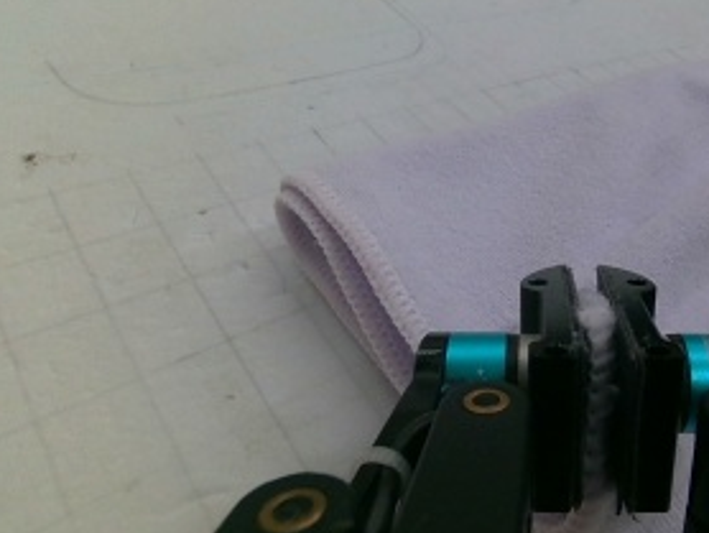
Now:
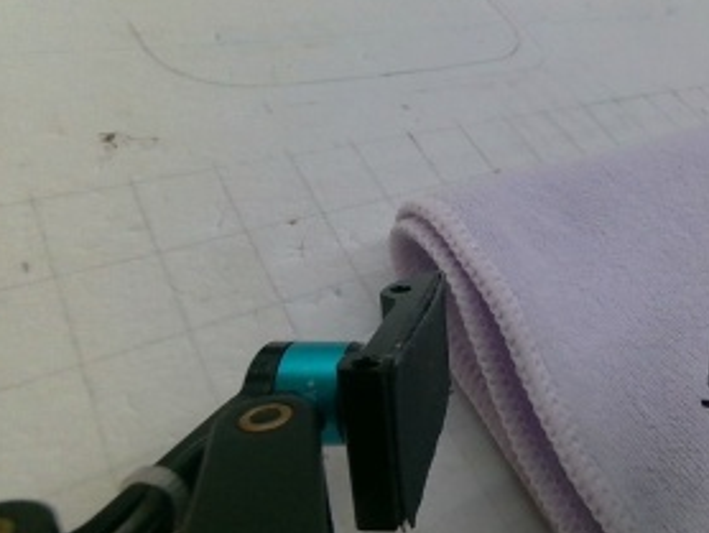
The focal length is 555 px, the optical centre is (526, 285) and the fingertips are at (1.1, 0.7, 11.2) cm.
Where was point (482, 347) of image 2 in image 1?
[349, 287]
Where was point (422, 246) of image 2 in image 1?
[294, 211]
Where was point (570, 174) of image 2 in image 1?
[445, 142]
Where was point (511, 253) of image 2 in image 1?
[378, 208]
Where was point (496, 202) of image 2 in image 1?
[365, 169]
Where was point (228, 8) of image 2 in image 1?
[141, 41]
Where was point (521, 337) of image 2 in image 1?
[382, 274]
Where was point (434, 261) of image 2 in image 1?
[304, 222]
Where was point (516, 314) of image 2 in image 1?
[378, 256]
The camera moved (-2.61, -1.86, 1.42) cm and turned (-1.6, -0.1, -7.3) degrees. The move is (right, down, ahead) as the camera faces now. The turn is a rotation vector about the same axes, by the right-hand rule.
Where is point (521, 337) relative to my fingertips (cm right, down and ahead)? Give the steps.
Same point in image 1: (382, 274)
Lens distortion: small
Corrected for the turn = (382, 274) rotated by (1.6, 0.1, 7.3) degrees = (386, 240)
Disparity in x = 386 - 521 = -135 px
Pixels from centre = 386 - 526 = -140 px
Depth = (focal length * move right - pixels from centre * move ahead) / disparity = (555 * (-2.61) - (-140) * 1.42) / (-135) = (-1448.55 - (-198.8)) / (-135) = -1249.75 / (-135) = 9.3 cm
Right of the camera = (x - centre x) * depth / focal length = (521 - 526) * 9.3 / 555 = -0.1 cm
Down from the camera = (y - centre y) * depth / focal length = (337 - 285) * 9.3 / 555 = 0.9 cm
Offset = (right, down, depth) - fingertips = (-0.1, 0.9, 9.3) - (1.1, 0.7, 11.2) = (-1.2, 0.2, -1.9) cm
Would the fingertips close on that exact spot? yes
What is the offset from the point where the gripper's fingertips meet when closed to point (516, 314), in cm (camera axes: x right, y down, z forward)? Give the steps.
Same point in image 1: (378, 256)
Lens distortion: small
Corrected for the turn = (378, 256) rotated by (1.6, 0.1, 7.3) degrees = (385, 222)
Disparity in x = 385 - 516 = -131 px
Pixels from centre = 385 - 526 = -141 px
Depth = (focal length * move right - pixels from centre * move ahead) / disparity = (555 * (-2.61) - (-141) * 1.42) / (-131) = (-1448.55 - (-200.22)) / (-131) = -1248.33 / (-131) = 9.5 cm
Right of the camera = (x - centre x) * depth / focal length = (516 - 526) * 9.5 / 555 = -0.2 cm
Down from the camera = (y - centre y) * depth / focal length = (314 - 285) * 9.5 / 555 = 0.5 cm
Offset = (right, down, depth) - fingertips = (-0.2, 0.5, 9.5) - (1.1, 0.7, 11.2) = (-1.3, -0.2, -1.7) cm
Would the fingertips close on that exact spot? yes
